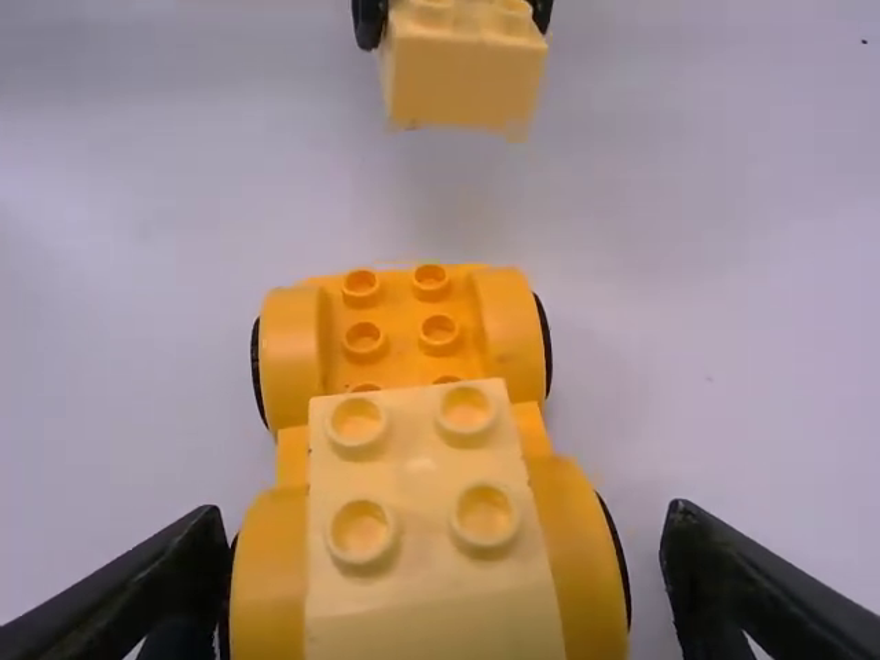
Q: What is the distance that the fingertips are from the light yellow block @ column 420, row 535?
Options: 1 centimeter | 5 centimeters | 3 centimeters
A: 3 centimeters
